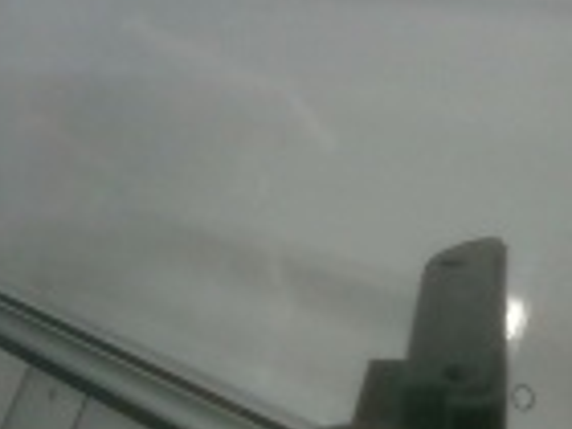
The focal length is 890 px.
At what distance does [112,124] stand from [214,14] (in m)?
0.04

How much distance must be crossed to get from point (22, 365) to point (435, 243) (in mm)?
130

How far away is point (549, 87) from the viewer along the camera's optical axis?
0.18 m

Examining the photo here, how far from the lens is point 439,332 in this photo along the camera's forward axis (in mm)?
82

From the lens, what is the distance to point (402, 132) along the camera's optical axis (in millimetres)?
198

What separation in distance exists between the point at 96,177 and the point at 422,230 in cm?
11.4

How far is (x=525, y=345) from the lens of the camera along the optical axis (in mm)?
160

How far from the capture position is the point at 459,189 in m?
0.18

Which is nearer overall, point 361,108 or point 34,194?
point 361,108

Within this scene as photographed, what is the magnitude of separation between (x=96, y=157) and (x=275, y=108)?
0.217 ft

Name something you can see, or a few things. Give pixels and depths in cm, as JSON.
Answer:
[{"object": "lid", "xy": [308, 71], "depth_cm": 22.4}]

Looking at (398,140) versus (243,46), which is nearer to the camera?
(398,140)

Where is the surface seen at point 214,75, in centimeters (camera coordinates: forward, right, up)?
(24.8, -1.7, 3.7)

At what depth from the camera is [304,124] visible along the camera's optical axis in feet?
0.72

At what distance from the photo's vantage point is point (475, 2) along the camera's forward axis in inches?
7.73

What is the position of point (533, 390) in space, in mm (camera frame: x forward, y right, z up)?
(156, 45, -32)

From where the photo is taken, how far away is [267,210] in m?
0.22
